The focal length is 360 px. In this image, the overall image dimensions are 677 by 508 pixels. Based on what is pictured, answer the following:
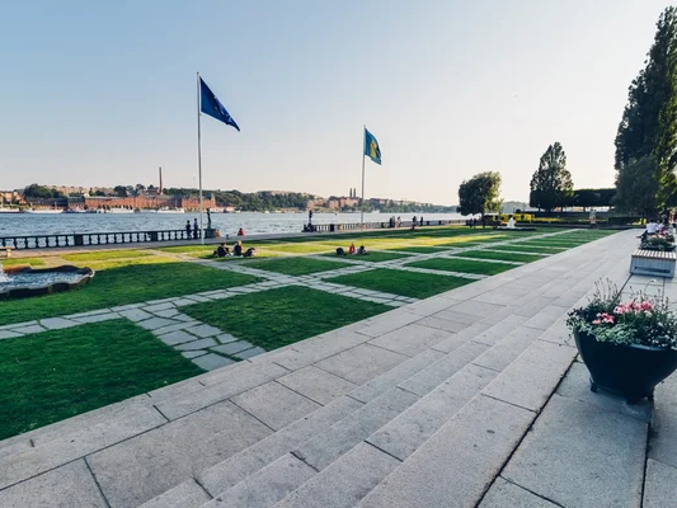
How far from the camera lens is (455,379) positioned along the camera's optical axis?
13.3 ft

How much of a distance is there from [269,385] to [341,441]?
147 centimetres

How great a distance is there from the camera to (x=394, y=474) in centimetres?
244

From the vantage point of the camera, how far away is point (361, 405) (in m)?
3.85

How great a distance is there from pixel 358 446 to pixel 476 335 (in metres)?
3.75

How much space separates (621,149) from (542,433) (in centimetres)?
6444

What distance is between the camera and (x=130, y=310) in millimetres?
7649

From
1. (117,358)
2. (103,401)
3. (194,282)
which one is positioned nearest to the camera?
(103,401)

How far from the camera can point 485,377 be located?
4.09m

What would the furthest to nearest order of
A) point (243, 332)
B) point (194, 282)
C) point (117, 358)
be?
1. point (194, 282)
2. point (243, 332)
3. point (117, 358)

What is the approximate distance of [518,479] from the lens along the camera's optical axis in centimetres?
245

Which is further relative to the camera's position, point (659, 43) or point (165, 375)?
point (659, 43)

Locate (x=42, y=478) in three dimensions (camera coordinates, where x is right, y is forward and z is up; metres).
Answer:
(-2.27, 2.69, -1.71)

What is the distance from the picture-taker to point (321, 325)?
267 inches

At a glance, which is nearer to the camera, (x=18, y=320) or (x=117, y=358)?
(x=117, y=358)

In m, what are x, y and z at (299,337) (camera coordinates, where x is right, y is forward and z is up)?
(-0.68, 6.15, -1.42)

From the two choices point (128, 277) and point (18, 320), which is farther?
point (128, 277)

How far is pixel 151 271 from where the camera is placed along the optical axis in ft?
41.4

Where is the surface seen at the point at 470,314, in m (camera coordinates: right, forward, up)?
(2.69, 7.56, -1.24)

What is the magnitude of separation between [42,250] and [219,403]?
781 inches

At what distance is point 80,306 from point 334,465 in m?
7.77

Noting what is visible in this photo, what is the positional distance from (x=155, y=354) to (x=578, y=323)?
539 cm

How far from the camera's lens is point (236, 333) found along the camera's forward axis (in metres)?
6.32
